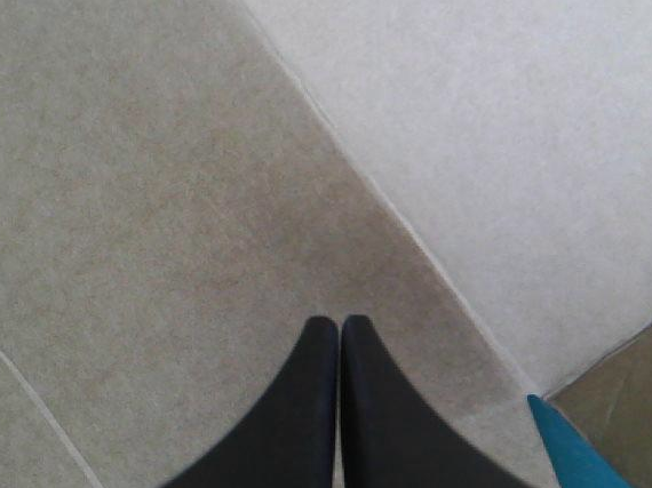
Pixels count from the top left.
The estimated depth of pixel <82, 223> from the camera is 200mm.
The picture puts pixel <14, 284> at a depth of 222mm.
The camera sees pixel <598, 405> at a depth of 145mm.
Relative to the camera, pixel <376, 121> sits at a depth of 154mm.
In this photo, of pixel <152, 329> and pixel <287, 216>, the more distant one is pixel <152, 329>.
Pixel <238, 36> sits 157mm from the camera.
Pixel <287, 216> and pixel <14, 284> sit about 125mm from each other.
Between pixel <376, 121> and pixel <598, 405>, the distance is 92mm.
